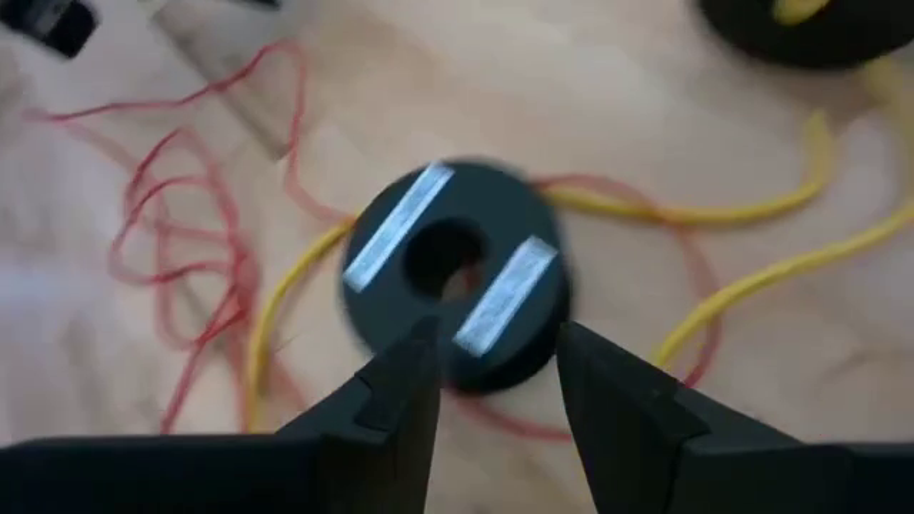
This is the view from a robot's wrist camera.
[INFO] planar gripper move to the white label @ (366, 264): left: 0.04m, up: 0.01m
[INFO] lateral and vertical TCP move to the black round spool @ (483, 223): left: 0.00m, up: 0.02m
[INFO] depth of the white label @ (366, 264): 0.14m
